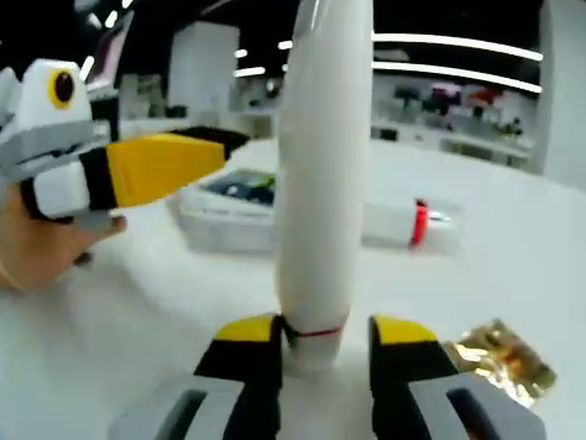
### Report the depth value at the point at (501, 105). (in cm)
Approx. 310.8cm.

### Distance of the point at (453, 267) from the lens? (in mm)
Approx. 190mm.

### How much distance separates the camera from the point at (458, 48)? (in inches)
Approx. 124.2in.

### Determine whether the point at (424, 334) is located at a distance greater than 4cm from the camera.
Yep.

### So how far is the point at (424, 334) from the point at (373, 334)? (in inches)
Approx. 0.8in.

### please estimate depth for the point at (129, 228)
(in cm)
Approx. 24.8cm.

